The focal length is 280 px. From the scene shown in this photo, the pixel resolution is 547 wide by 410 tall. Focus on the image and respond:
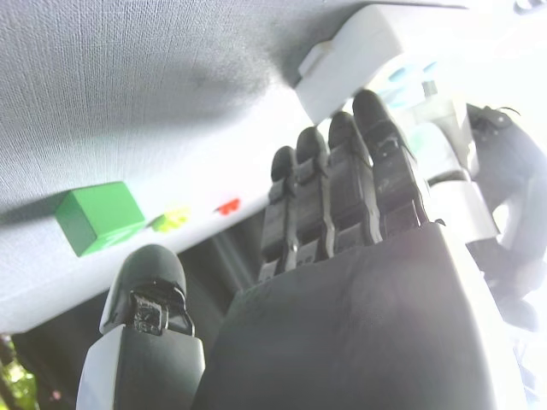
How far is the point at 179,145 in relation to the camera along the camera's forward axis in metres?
0.173

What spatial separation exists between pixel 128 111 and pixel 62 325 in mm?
669

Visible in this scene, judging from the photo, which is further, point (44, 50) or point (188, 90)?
point (188, 90)

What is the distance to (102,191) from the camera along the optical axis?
159 millimetres

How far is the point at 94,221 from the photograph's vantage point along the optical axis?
0.487 feet

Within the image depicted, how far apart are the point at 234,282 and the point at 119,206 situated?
653mm

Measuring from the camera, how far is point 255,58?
0.132 meters

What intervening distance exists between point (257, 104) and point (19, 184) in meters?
0.127

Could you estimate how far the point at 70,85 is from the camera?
0.090m

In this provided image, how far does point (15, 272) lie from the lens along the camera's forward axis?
0.679 feet

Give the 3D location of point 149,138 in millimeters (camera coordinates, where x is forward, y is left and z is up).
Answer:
(146, 74, 41)

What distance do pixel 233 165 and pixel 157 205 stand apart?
7.8 cm

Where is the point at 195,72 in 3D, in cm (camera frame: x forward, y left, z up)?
(11.8, 4.1, 6.2)

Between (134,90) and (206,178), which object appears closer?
(134,90)

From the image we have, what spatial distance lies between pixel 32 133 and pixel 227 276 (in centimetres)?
71.5

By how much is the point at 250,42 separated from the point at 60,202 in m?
0.132

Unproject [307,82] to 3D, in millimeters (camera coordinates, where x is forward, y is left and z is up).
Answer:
(172, -9, 83)

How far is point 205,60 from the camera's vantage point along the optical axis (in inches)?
4.53

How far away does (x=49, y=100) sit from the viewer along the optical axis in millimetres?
90

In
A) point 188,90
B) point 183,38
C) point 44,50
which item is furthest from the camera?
point 188,90

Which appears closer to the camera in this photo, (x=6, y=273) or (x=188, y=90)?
(x=188, y=90)

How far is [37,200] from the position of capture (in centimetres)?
13.8

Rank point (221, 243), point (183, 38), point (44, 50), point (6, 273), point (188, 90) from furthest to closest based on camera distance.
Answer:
point (221, 243)
point (6, 273)
point (188, 90)
point (183, 38)
point (44, 50)
